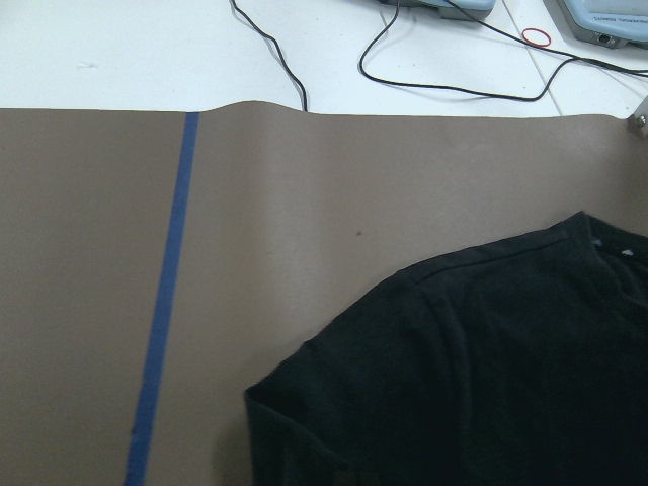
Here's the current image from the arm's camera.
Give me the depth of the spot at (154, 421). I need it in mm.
241 millimetres
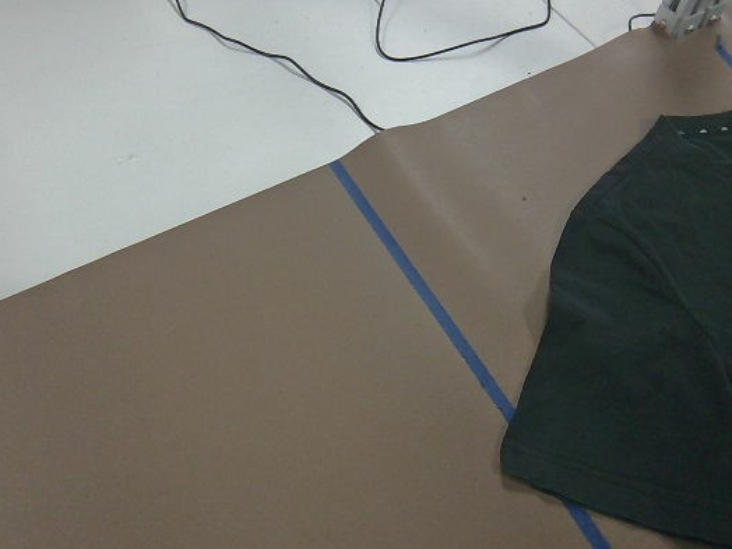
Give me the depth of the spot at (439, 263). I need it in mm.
508 millimetres
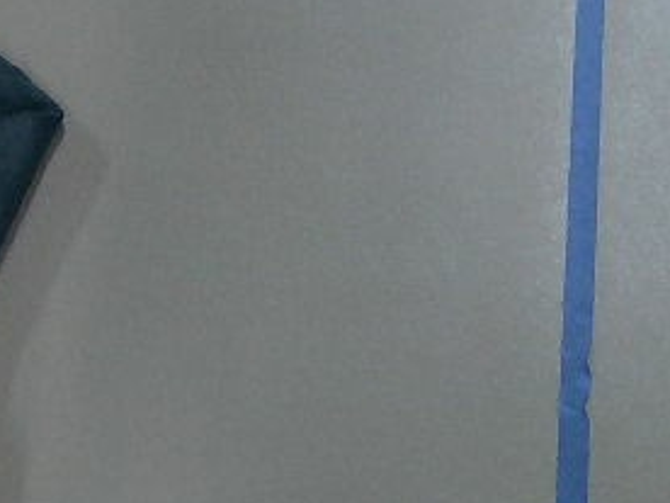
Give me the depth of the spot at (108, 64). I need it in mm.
419 millimetres
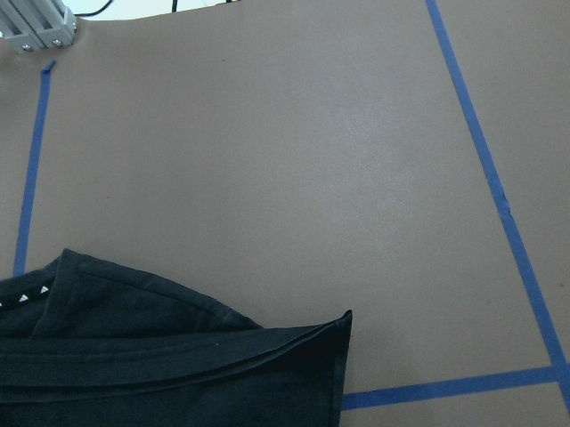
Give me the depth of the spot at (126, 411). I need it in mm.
288 millimetres
